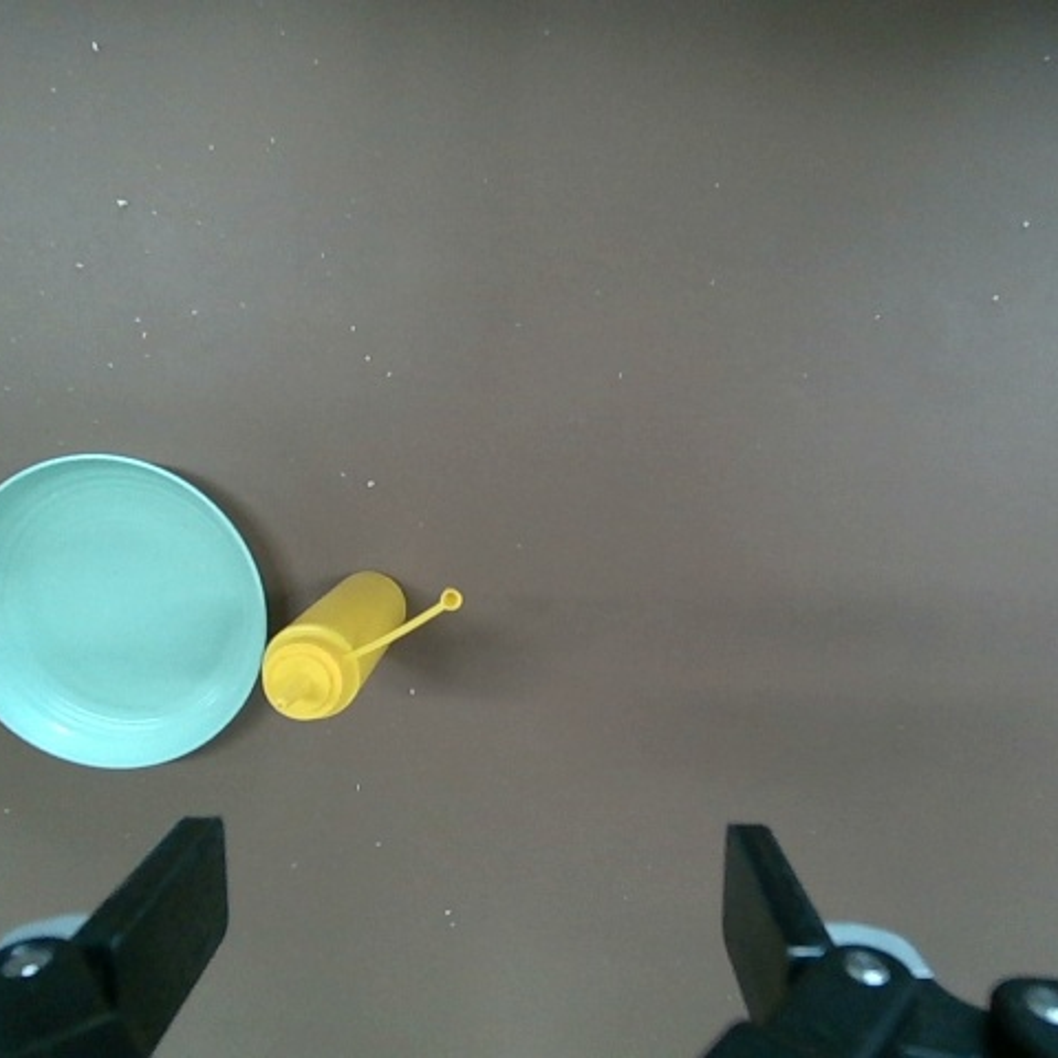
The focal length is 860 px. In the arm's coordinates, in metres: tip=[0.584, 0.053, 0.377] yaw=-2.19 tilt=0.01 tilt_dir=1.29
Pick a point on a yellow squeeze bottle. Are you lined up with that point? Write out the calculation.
Yellow squeeze bottle: at (325, 655)
Spot straight below the gripper: (523, 556)
Offset right in the image: about -0.091 m
Offset up in the image: about -0.024 m
Image right, in the arm's axes = (cos(yaw), sin(yaw)) = (cos(-2.19), sin(-2.19)) = (-0.580, -0.814)
Image up, in the arm's axes = (-sin(yaw), cos(yaw)) = (0.814, -0.580)
Move = offset right * image right + offset up * image up = -0.091 * (-0.580, -0.814) + (-0.024) * (0.814, -0.580) = (0.033, 0.088) m
New position = tip + move = (0.584, 0.053) + (0.033, 0.088) = (0.617, 0.141) m
Distance to move = sqrt(0.033^2 + 0.088^2) = 0.094 m
Lined up (within 0.02 m)? 0.094 >= 0.02, so no
